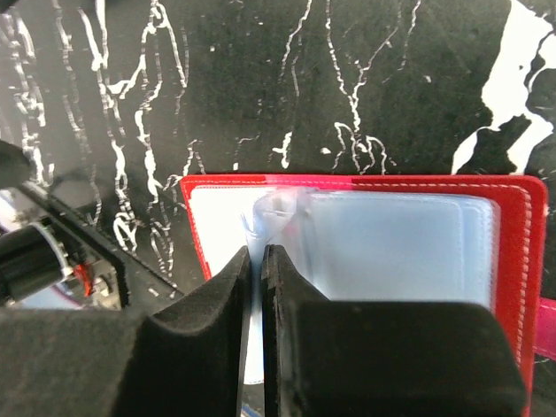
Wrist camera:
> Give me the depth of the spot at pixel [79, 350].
1.2 inches.
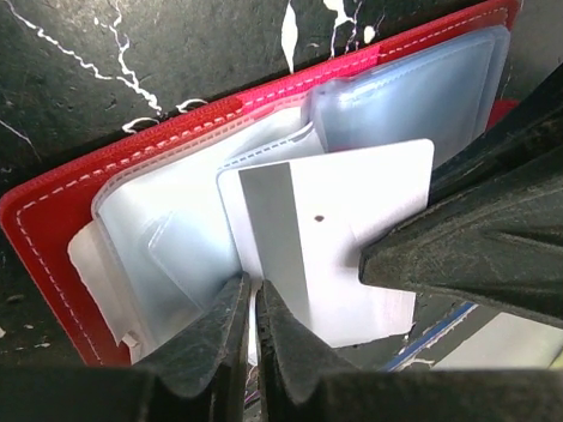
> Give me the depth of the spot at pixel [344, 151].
4.7 inches.
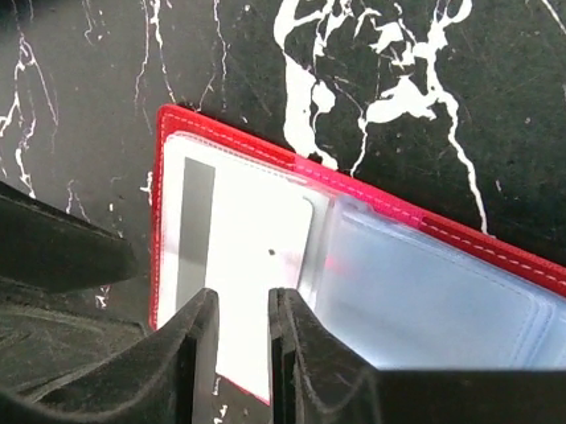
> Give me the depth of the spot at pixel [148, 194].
8.4 inches.
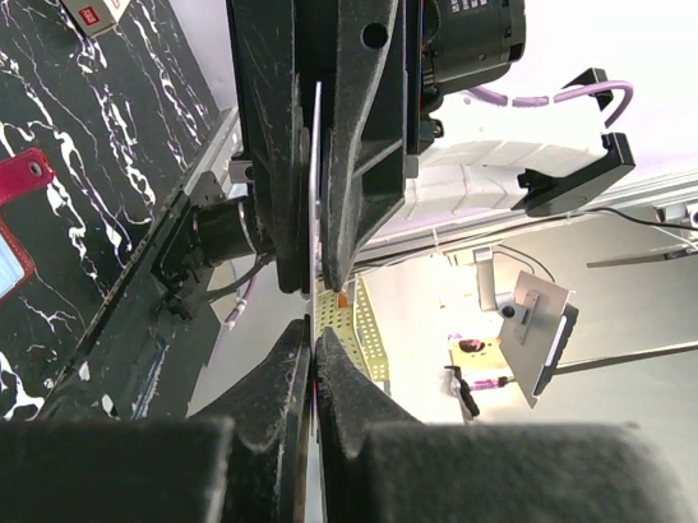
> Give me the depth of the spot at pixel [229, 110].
28.5 inches.
